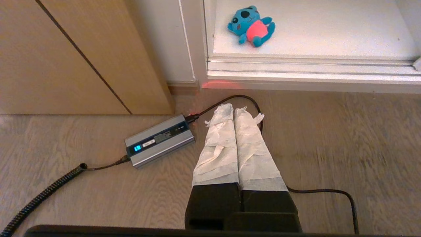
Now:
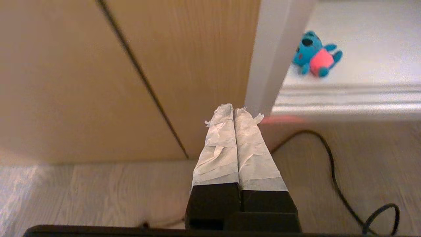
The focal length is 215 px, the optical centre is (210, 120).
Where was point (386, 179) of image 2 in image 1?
[307, 140]
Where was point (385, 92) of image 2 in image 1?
[314, 64]
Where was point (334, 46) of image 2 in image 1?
[271, 18]
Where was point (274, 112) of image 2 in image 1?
[210, 77]
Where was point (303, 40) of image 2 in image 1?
[242, 12]
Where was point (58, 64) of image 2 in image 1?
out of view
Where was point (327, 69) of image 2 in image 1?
[261, 39]
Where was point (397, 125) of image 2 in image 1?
[326, 95]
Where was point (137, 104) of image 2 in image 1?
[51, 36]
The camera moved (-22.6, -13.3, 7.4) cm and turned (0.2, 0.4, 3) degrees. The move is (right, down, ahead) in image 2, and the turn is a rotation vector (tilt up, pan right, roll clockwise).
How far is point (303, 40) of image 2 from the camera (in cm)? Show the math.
Same point in image 1: (242, 12)
Lens distortion: small
Corrected for the turn = (242, 12) rotated by (-0.2, -0.4, -3) degrees = (235, 12)
Shift in x = 235 - 303 = -68 px
Pixels from centre = 235 - 210 = 25 px
Depth = (focal length · move right - pixels from centre · move ahead) / shift = (215 · (-22.6) - 25 · 7.4) / (-68) = (-4859 - 185) / (-68) = -5044 / (-68) = 74.2 cm
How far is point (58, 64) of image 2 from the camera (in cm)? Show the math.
Same point in image 1: out of view, so can't triangulate
Depth by eye ≈ 28.2 cm
